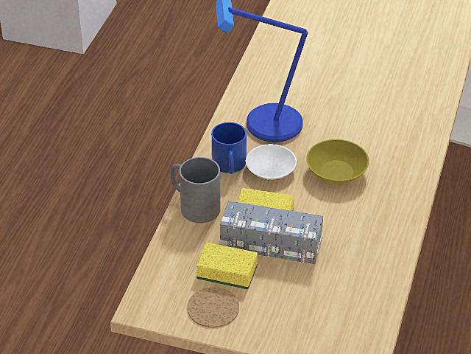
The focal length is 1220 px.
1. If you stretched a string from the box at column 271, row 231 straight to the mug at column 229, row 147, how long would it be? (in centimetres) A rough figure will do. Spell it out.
Twenty-six centimetres.
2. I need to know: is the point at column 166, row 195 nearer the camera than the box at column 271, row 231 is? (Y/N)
N.
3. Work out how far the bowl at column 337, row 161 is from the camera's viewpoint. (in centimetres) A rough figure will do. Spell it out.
Two hundred sixty-three centimetres.
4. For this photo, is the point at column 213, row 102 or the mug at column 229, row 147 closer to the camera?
The mug at column 229, row 147.
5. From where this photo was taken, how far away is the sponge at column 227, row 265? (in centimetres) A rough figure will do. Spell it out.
Two hundred thirty-six centimetres.
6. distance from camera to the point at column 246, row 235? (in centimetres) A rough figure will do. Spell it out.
Two hundred forty centimetres.
